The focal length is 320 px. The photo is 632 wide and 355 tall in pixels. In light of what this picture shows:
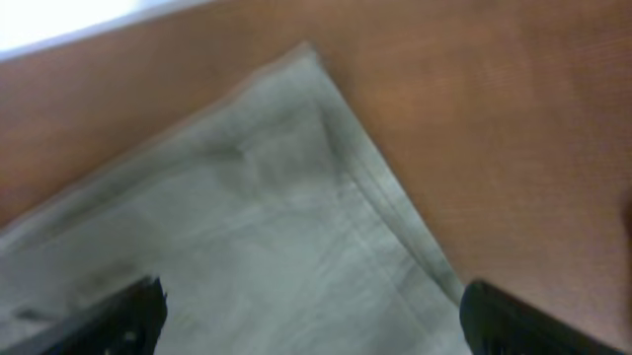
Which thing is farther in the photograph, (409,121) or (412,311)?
(409,121)

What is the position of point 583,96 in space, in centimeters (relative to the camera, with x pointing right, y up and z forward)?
(17.3, 5.1, 20.3)

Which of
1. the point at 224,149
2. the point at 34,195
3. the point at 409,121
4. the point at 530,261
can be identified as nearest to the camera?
the point at 530,261

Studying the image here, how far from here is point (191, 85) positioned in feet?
0.942

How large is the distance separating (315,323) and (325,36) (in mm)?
219

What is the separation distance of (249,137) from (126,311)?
196 mm

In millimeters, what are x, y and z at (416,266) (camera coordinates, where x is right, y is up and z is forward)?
(67, -59, 208)

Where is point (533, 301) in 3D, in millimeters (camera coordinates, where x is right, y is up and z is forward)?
(131, -74, 188)

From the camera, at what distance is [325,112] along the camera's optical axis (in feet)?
0.811

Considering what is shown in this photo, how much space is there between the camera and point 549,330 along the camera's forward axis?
0.063m

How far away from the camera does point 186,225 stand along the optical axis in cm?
26.0

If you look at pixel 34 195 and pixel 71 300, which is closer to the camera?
pixel 71 300

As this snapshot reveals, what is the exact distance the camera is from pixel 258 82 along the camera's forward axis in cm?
26.9

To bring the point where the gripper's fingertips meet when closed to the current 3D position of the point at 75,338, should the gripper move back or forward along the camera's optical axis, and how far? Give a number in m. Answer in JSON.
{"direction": "back", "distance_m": 0.035}

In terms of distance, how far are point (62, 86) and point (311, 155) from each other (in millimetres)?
287

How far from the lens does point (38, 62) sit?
1.151 ft

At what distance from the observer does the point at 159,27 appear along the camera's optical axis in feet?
1.021

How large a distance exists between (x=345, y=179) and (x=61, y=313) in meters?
0.272

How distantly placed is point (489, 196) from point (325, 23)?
0.183m

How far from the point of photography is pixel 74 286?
0.278 metres

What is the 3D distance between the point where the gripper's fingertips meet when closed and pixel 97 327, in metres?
0.053

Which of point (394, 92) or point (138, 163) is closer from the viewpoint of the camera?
point (394, 92)

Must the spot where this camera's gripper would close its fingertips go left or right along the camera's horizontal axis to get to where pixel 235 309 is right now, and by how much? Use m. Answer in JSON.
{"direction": "left", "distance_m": 0.057}

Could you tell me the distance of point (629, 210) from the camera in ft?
0.606

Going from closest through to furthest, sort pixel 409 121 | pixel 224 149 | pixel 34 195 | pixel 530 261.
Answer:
pixel 530 261 → pixel 409 121 → pixel 224 149 → pixel 34 195

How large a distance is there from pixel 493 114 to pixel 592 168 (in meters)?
0.065

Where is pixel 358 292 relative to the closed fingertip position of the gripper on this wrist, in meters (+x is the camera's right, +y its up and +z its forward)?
(0.031, -0.043, 0.120)
